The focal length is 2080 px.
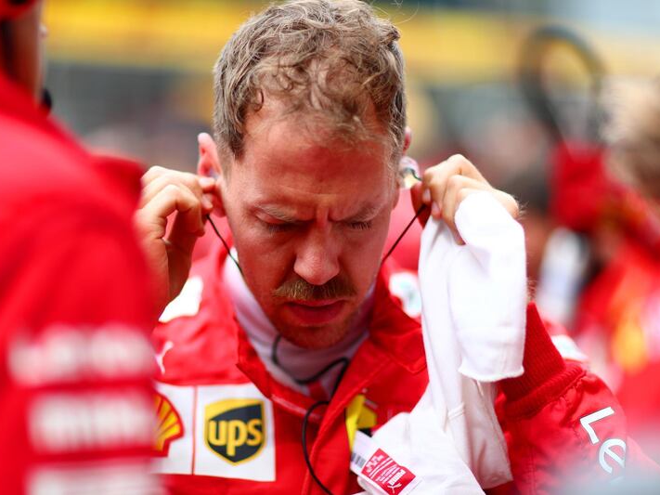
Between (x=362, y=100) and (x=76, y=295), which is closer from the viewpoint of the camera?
(x=76, y=295)

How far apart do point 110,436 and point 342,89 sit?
213 centimetres

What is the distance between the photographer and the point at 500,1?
24017 millimetres

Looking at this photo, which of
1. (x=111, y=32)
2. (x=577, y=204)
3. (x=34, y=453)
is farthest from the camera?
(x=111, y=32)

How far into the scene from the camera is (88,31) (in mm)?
20514

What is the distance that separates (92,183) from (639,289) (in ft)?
21.8

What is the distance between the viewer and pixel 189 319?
4.81 m

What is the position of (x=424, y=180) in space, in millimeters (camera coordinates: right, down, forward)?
(205, -145, 4504)

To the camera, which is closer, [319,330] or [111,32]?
[319,330]

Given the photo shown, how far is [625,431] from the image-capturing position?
4.34 m

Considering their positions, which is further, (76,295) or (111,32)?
(111,32)

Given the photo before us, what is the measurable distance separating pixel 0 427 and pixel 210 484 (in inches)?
91.2

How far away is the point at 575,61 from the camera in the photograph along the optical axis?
1297 centimetres

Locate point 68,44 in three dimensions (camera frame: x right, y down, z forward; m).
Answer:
(-2.54, -1.97, 20.14)

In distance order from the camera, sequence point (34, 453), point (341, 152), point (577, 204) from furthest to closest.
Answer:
1. point (577, 204)
2. point (341, 152)
3. point (34, 453)

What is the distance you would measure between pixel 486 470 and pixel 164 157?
14354 millimetres

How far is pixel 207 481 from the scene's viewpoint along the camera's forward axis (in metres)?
4.31

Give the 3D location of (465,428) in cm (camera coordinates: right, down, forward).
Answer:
(27, 36, 410)

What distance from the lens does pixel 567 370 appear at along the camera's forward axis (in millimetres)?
4328

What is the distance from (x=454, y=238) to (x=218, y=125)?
621 millimetres

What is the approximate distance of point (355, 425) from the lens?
4438 millimetres

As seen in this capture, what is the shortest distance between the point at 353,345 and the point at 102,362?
105 inches

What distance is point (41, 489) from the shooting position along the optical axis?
80.5 inches
